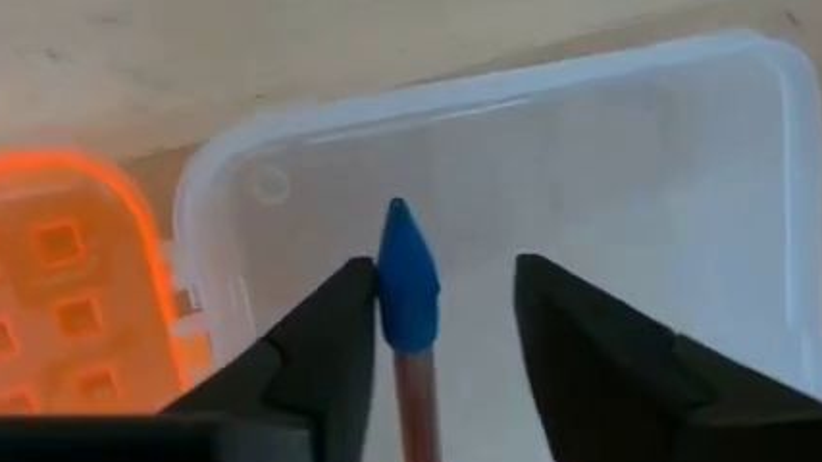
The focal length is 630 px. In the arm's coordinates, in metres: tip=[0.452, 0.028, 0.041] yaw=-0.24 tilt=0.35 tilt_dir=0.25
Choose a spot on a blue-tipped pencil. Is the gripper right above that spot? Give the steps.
Blue-tipped pencil: pixel (407, 264)
Spot straight below the gripper: (381, 222)
Gap right in the image: about -0.009 m (as if seen from straight overhead; perspective puts the point's pixel right of the landing spot)
Gap up in the image: about 0.005 m (as if seen from straight overhead; perspective puts the point's pixel below the landing spot)
Image right, in the arm's axes = (cos(yaw), sin(yaw)) = (cos(-0.24), sin(-0.24)) = (0.971, -0.238)
Image up, in the arm's axes = (-sin(yaw), cos(yaw)) = (0.238, 0.971)
Move = gap right * image right + gap up * image up = -0.009 * (0.971, -0.238) + 0.005 * (0.238, 0.971) = (-0.008, 0.007) m
New position = tip + move = (0.452, 0.028) + (-0.008, 0.007) = (0.444, 0.035) m
Distance to move = sqrt((-0.008)^2 + 0.007^2) = 0.011 m
Lined up (within 0.02 m)? 0.011 < 0.02, so yes
